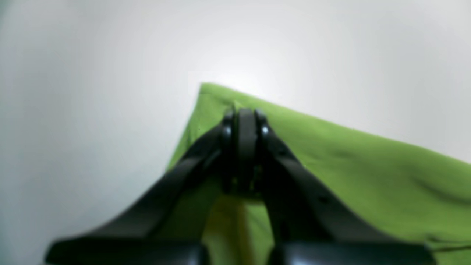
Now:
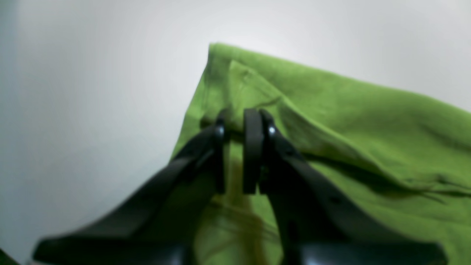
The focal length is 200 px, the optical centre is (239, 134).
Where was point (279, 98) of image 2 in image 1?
hidden
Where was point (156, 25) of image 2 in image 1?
[144, 59]
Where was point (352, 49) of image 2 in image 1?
[352, 89]
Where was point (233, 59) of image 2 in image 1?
[226, 104]
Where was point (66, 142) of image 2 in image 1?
[35, 194]
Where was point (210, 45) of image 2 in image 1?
[201, 83]
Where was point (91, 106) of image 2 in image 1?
[67, 151]
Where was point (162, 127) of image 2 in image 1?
[145, 176]
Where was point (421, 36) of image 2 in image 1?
[424, 76]
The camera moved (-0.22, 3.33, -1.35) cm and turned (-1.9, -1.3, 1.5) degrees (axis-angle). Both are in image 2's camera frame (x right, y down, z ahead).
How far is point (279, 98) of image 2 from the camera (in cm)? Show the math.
In image 1: hidden, so can't triangulate
Depth by eye ~ 15.3 cm
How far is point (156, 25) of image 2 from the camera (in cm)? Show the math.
In image 1: (144, 59)
Lens distortion: small
Without the rotation = (144, 59) rotated by (1.9, 1.3, -1.5) degrees = (146, 55)
Parallax in y = 55 - 25 = 30 px
Pixels from centre = 55 - 134 = -79 px
Depth = (focal length * move down - pixels from centre * move ahead) / parallax = (200 * 3.33 - (-79) * (-1.35)) / 30 = (666 - 106.65) / 30 = 559.35 / 30 = 18.6 cm
